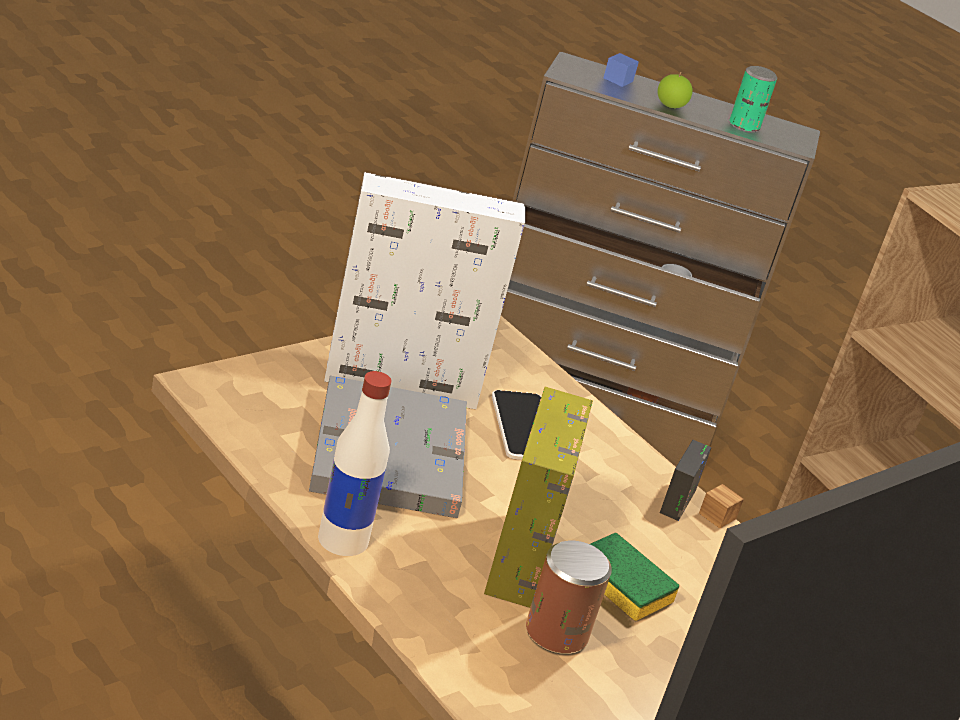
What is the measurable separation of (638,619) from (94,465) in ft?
5.145

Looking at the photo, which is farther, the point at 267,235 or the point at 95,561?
the point at 267,235

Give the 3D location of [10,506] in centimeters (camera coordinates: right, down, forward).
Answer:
(-86.9, 27.1, 299.2)

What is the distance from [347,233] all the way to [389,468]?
219.3 cm

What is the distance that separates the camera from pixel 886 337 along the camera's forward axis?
2.986 metres

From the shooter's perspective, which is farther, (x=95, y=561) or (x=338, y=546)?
(x=95, y=561)

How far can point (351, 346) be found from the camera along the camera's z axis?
2127mm

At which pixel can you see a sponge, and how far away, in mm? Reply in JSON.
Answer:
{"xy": [635, 579], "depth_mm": 1907}

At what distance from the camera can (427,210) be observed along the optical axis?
201.7 centimetres

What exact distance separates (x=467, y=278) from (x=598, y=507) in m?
0.336

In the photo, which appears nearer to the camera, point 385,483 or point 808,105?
point 385,483

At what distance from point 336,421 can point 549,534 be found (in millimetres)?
369

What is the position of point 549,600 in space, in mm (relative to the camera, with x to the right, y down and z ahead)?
(76, 265, 1779)

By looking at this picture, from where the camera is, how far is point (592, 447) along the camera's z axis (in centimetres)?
216.4

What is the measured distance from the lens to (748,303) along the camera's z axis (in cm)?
336.6

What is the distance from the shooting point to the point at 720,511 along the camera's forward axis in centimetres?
206.4

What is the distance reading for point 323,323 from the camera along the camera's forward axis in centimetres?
374.1

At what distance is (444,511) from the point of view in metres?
1.969

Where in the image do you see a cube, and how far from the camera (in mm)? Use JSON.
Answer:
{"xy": [721, 506], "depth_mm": 2060}
